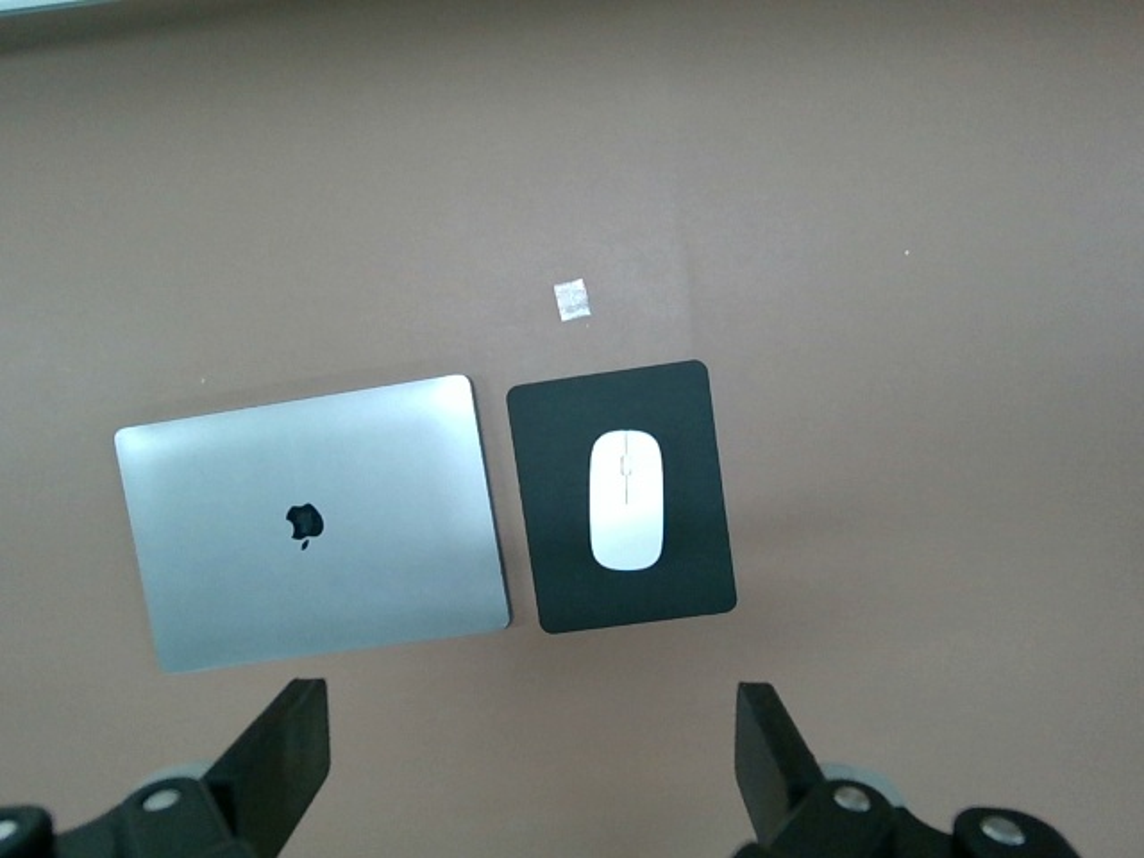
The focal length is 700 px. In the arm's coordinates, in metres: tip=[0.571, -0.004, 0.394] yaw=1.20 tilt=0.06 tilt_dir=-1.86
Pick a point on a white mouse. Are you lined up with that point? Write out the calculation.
White mouse: at (626, 472)
Spot straight below the gripper: (596, 468)
Offset right in the picture ≈ 0.024 m
Offset up in the picture ≈ -0.004 m
Picture right, in the arm's axes = (cos(yaw), sin(yaw)) = (cos(1.20), sin(1.20)) = (0.362, 0.932)
Picture up, in the arm's axes = (-sin(yaw), cos(yaw)) = (-0.932, 0.362)
Move = offset right * picture right + offset up * picture up = 0.024 * (0.362, 0.932) + (-0.004) * (-0.932, 0.362) = (0.012, 0.021) m
Goal = tip + move = (0.571, -0.004) + (0.012, 0.021) = (0.583, 0.017) m
Length of the move = sqrt(0.012^2 + 0.021^2) = 0.024 m
Lined up (within 0.02 m)? 0.024 >= 0.02, so no
